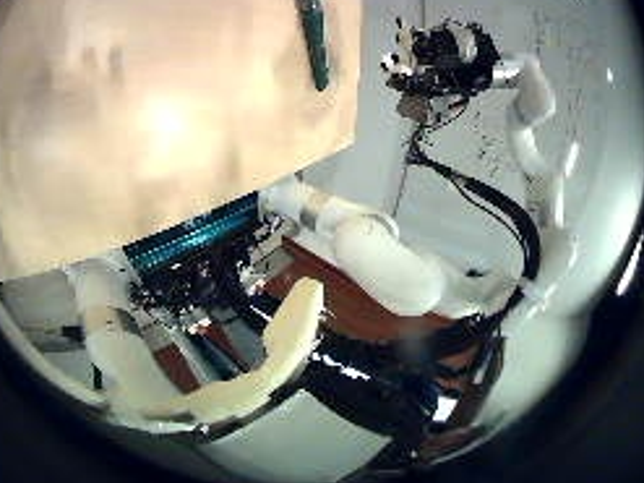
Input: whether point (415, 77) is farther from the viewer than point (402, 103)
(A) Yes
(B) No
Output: (B) No
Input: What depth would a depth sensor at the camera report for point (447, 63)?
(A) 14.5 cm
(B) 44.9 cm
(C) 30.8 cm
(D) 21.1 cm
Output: (D) 21.1 cm
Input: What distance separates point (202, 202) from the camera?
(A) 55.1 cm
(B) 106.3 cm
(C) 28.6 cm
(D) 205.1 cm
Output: (C) 28.6 cm
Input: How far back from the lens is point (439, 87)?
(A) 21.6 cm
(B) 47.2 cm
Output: (A) 21.6 cm
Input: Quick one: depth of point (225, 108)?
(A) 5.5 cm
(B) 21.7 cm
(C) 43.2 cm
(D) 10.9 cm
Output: (B) 21.7 cm
